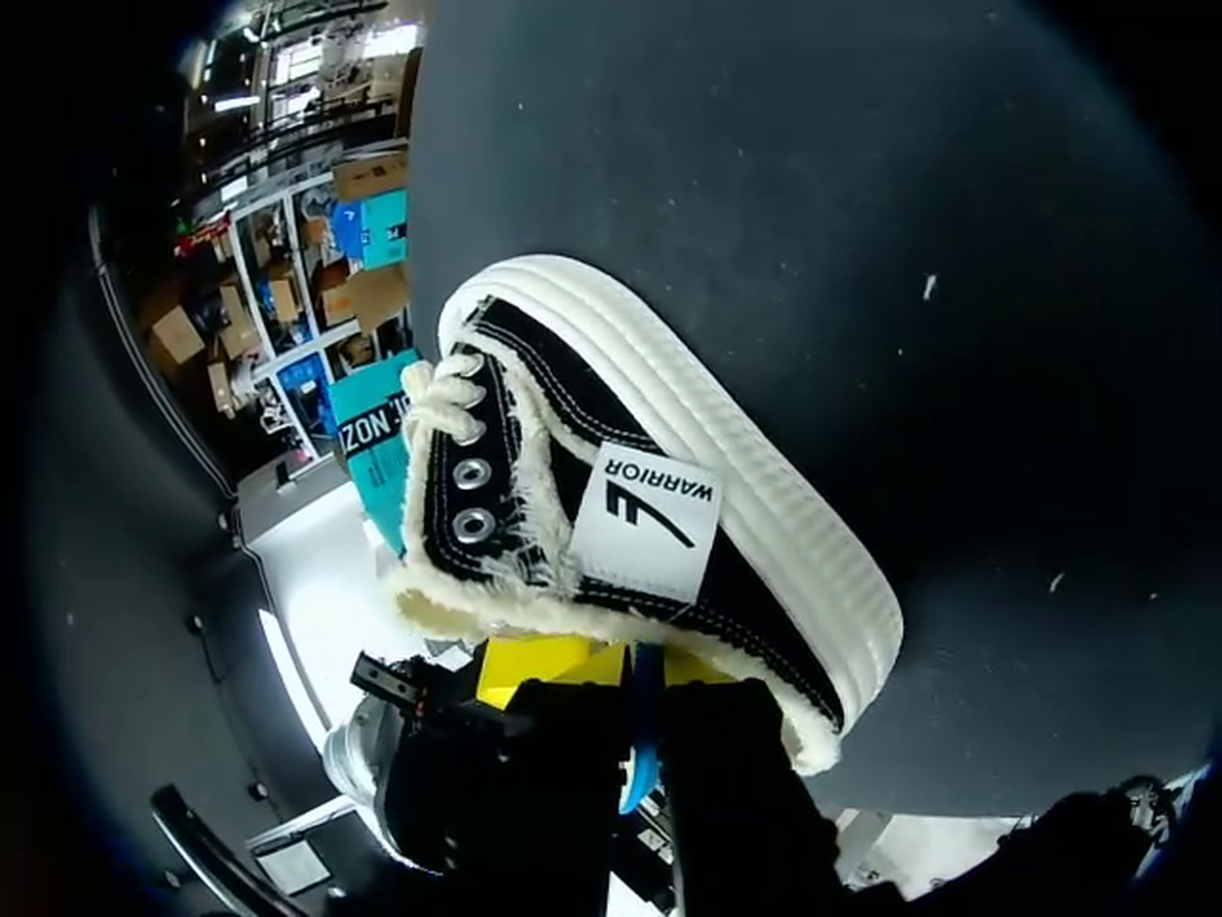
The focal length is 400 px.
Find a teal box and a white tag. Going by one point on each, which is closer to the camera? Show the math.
Teal box: pixel (384, 214), depth ≈ 87.0 cm
White tag: pixel (652, 507), depth ≈ 10.6 cm
Comparison: 10.6 < 87.0
Answer: white tag
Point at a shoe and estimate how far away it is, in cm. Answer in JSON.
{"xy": [562, 367], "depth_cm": 12.8}
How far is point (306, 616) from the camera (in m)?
2.498
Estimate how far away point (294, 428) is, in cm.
241.1
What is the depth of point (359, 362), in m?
2.407
